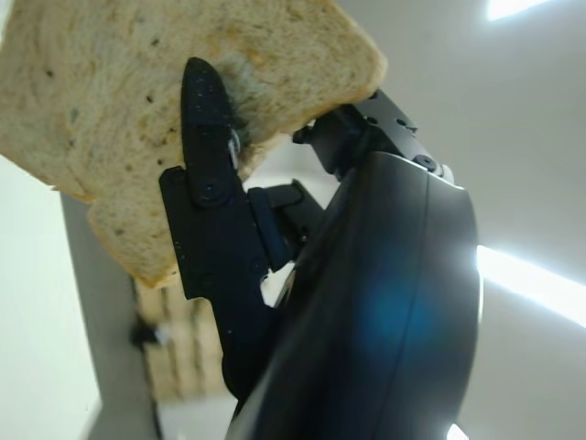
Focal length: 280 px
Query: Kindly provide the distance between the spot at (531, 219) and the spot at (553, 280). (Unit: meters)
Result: 0.39 m
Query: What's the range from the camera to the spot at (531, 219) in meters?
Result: 1.75 m
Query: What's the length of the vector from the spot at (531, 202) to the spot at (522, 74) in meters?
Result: 0.80 m
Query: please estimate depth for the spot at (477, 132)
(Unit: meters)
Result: 1.92 m
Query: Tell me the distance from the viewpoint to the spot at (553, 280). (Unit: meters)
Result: 1.65 m
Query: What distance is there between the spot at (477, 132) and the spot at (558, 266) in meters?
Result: 1.00 m
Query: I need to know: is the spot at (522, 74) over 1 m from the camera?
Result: Yes
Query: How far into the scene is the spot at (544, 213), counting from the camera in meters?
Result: 1.70 m
